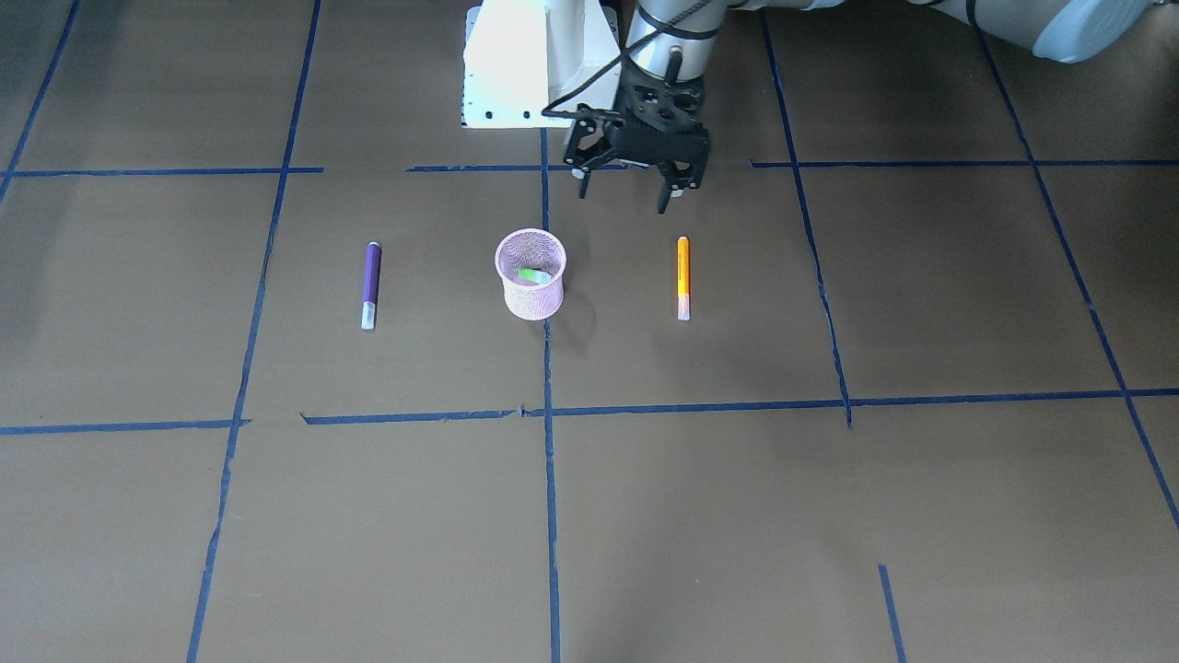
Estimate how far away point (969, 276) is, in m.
0.952
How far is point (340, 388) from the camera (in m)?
0.837
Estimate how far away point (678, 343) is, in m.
0.884
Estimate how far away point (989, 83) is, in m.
1.117
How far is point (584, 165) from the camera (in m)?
0.667
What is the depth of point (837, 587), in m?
0.757
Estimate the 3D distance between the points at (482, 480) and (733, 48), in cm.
85.3
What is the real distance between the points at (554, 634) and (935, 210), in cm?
84.0
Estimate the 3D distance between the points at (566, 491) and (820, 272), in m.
0.491
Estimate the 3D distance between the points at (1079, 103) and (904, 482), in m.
0.803
